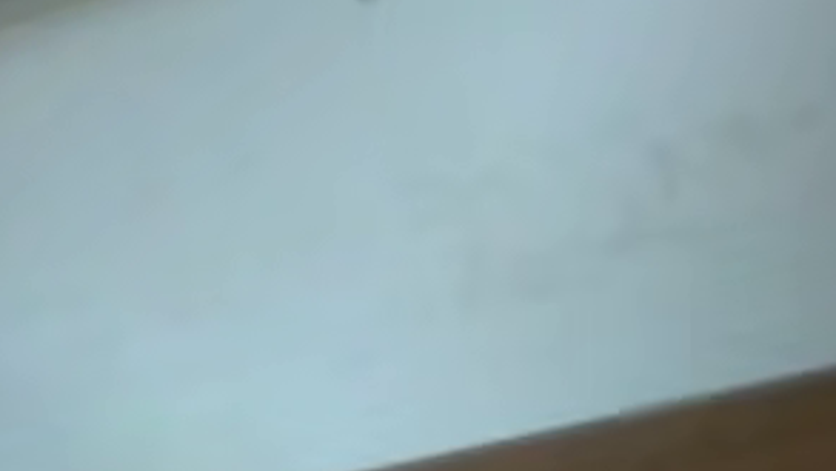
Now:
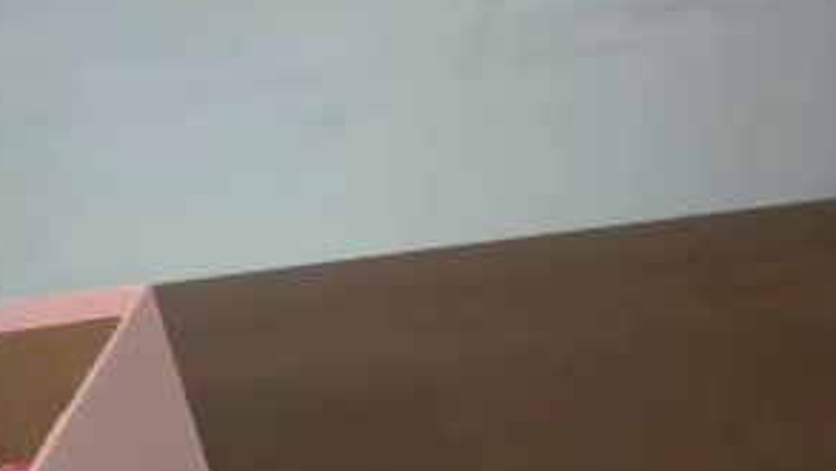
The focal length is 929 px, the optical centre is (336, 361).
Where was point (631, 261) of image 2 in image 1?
[635, 458]
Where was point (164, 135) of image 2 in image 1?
[200, 380]
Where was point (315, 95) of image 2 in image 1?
[333, 334]
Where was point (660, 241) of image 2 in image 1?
[657, 432]
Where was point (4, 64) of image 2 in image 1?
[51, 337]
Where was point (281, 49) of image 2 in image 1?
[298, 301]
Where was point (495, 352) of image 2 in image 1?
out of view
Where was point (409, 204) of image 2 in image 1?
[427, 413]
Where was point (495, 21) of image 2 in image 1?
[486, 261]
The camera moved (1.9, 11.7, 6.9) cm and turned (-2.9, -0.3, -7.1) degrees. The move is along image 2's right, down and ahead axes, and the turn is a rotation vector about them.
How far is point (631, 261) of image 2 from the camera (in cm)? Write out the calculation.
In image 1: (635, 458)
Lens distortion: small
With the camera's turn undone = (635, 458) rotated by (2.9, 0.3, 7.1) degrees = (628, 447)
Disparity in y = 447 - 261 = 186 px
Pixels from centre = 447 - 361 = 86 px
Depth = (focal length * move down - pixels from centre * move ahead) / disparity = (929 * 11.7 - 86 * 6.9) / 186 = (10869.3 - 593.4) / 186 = 10275.9 / 186 = 55.2 cm
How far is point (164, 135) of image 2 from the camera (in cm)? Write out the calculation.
In image 1: (200, 380)
Lens distortion: small
With the camera's turn undone = (200, 380) rotated by (2.9, 0.3, 7.1) degrees = (206, 316)
Disparity in y = 316 - 135 = 181 px
Pixels from centre = 316 - 361 = -45 px
Depth = (focal length * move down - pixels from centre * move ahead) / disparity = (929 * 11.7 - (-45) * 6.9) / 181 = (10869.3 - (-310.5)) / 181 = 11179.8 / 181 = 61.8 cm
